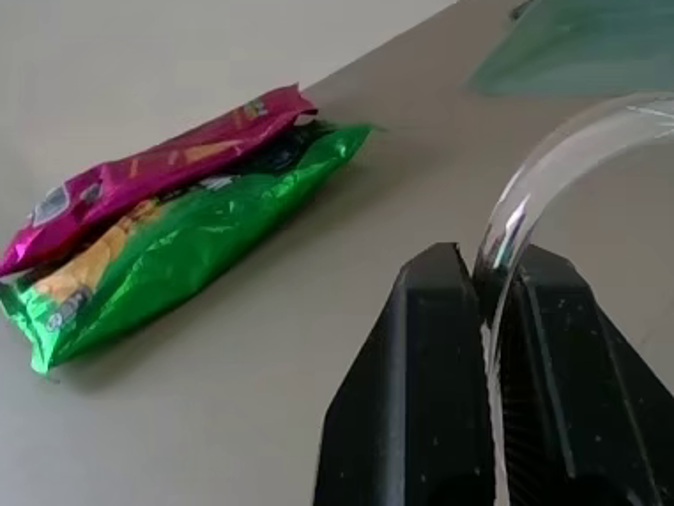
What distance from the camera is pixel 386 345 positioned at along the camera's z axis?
0.073 metres

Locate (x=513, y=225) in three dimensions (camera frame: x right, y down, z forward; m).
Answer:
(0.021, -0.003, 0.083)

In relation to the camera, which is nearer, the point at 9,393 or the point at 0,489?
the point at 0,489

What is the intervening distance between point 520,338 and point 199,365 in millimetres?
235

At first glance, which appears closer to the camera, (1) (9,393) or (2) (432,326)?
(2) (432,326)

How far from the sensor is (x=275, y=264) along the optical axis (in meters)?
0.341

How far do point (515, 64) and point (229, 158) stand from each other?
0.202 m

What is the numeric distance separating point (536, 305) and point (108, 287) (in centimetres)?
28.5

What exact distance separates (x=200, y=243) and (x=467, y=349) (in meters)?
0.285

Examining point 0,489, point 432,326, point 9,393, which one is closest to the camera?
point 432,326

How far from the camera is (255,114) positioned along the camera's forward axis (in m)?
0.451

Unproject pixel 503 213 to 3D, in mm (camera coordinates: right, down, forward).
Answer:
(21, -5, 85)

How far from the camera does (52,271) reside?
0.388 m

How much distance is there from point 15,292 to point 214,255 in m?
0.119

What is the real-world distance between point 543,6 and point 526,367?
473 mm

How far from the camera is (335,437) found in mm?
67

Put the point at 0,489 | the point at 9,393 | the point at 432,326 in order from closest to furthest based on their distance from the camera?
the point at 432,326, the point at 0,489, the point at 9,393

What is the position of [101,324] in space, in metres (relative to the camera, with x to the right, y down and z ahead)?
(-0.104, 0.032, 0.325)

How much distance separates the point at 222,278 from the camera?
13.73 inches

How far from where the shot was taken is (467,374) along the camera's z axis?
2.65 inches

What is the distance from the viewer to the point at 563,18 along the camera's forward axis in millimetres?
469

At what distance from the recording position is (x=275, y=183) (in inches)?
14.27
